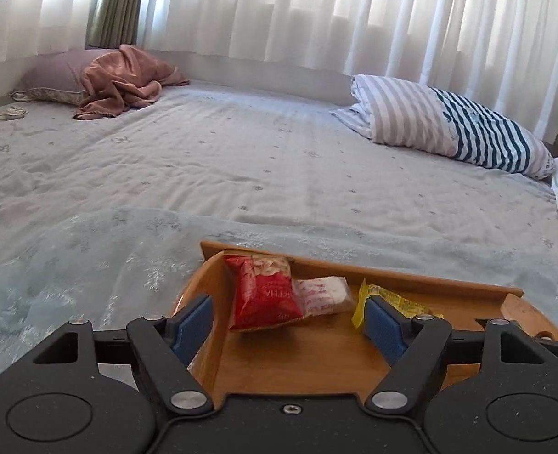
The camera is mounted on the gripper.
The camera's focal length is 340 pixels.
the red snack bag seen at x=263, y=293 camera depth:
25.6 cm.
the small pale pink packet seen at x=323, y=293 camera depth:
28.6 cm.
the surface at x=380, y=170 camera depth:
74.5 cm.
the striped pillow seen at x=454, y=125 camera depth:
102.5 cm.
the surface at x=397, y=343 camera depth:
10.3 cm.
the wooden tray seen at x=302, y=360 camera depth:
24.3 cm.
